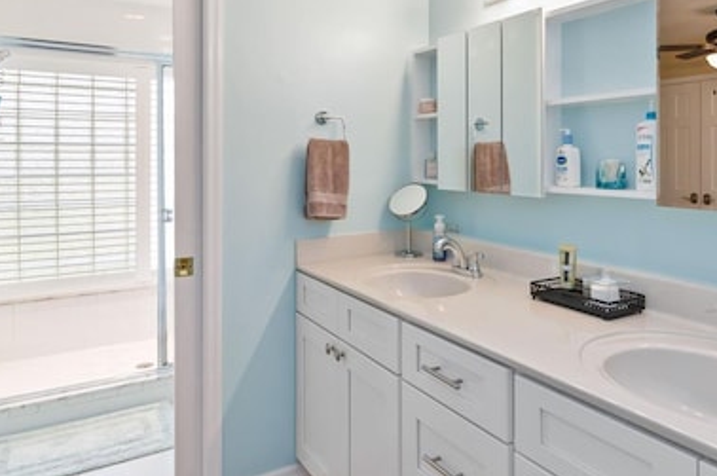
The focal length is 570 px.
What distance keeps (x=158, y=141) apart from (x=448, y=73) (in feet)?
6.86

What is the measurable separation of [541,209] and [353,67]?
0.99 meters

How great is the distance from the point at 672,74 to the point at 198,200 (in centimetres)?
163

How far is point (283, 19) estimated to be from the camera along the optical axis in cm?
220

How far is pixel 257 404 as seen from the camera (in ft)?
7.65

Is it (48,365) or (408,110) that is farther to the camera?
(48,365)

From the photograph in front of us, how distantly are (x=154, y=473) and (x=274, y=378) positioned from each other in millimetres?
721

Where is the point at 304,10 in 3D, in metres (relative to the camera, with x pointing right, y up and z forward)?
(-0.21, 0.90, 2.24)

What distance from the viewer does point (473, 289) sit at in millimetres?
1883

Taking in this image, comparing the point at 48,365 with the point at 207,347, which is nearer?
the point at 207,347

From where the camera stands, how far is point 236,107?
85.2 inches

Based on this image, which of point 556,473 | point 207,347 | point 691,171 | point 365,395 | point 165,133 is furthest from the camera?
point 165,133

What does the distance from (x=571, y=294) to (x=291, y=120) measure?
1271 mm

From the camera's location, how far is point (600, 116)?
65.3 inches

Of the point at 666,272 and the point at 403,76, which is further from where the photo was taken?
the point at 403,76

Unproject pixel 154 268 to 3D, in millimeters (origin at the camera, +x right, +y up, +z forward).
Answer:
(-1213, -165, 3768)

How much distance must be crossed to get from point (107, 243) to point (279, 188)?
183 cm

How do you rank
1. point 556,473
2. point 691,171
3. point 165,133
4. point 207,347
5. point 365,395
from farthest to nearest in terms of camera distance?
point 165,133, point 207,347, point 365,395, point 691,171, point 556,473

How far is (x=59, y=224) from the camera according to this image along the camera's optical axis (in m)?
3.56

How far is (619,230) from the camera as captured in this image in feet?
5.36

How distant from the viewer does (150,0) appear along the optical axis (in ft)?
11.1

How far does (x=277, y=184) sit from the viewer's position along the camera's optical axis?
2269mm

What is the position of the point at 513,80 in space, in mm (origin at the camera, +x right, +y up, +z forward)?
(530, 542, 1866)
